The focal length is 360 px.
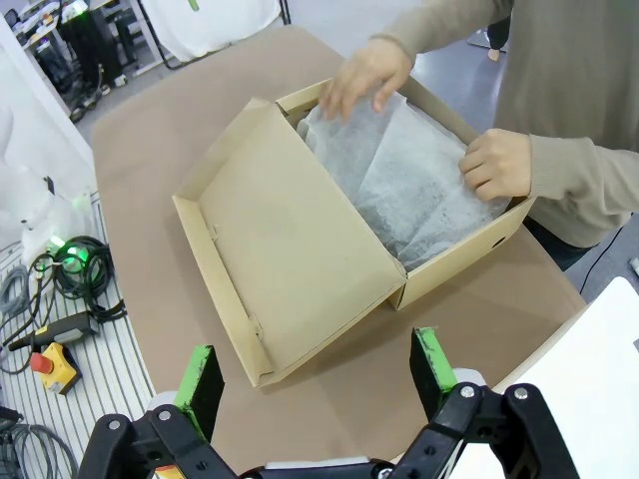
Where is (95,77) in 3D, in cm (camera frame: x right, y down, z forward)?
(-184.0, -139.0, 232.0)

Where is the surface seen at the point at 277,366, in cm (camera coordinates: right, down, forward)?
(-5.6, 15.4, 44.6)

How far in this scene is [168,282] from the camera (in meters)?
0.52

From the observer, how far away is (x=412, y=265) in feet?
1.48

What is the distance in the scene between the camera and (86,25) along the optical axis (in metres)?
1.98

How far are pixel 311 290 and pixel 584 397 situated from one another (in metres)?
0.33

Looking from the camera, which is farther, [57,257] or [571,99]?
[57,257]

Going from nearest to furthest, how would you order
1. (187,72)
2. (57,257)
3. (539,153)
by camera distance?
(539,153) < (57,257) < (187,72)

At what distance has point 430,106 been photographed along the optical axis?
0.50m

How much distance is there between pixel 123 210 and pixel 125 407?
37.1 centimetres

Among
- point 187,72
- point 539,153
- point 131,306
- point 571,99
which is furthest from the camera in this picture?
point 187,72

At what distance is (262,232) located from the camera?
48.1 cm

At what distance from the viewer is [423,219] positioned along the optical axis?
17.50 inches

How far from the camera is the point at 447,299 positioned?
0.46m

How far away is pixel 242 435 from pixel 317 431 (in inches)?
3.77

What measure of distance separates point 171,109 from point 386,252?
618 mm

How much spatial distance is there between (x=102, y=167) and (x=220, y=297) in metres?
0.46

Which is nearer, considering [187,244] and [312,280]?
[312,280]

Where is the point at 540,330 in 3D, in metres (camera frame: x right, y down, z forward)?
(0.304, 0.115, 0.424)

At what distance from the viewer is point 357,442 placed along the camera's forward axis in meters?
0.39

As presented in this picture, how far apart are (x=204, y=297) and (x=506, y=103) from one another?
1.947 ft

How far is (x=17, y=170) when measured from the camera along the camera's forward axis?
0.52 m
